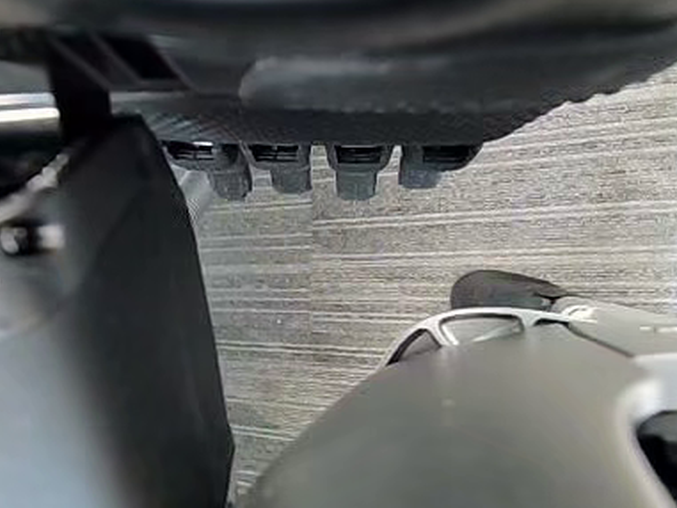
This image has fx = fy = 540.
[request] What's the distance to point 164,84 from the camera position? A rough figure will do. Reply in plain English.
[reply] Measured from the camera, point 164,84 is 7 centimetres away.
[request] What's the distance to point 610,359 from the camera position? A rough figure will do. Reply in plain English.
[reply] Measured from the camera, point 610,359 is 9 centimetres away.
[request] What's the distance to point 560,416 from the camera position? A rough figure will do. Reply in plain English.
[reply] Measured from the camera, point 560,416 is 7 centimetres away.
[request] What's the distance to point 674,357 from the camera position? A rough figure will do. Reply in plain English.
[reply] Measured from the camera, point 674,357 is 11 centimetres away.
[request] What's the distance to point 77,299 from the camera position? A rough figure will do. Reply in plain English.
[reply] Measured from the camera, point 77,299 is 5 centimetres away.
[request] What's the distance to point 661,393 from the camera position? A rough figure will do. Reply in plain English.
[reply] Measured from the camera, point 661,393 is 9 centimetres away.
